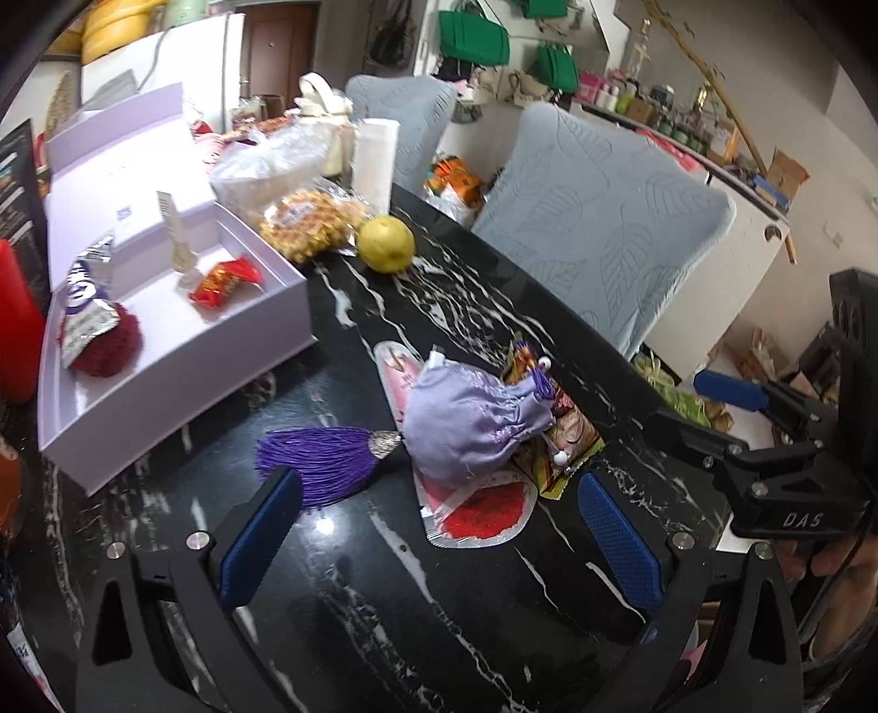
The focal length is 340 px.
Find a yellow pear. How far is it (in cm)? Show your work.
Position in the image: (384, 244)
Edge pixels: (358, 253), (414, 236)
Span in the image = √((414 - 358)² + (253 - 236)²) = 59 px
True span ≈ 5.3 cm
Depth = focal length · true span / span in the image = 340 · 5.3 / 59 = 30.5 cm
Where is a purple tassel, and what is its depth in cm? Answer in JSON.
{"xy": [324, 461], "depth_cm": 18.0}
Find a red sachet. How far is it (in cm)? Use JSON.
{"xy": [225, 280], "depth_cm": 23.8}
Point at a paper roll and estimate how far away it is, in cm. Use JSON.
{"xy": [376, 162], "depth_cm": 34.2}
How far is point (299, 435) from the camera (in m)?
0.191
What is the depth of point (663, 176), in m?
0.396
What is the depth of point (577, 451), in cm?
16.7
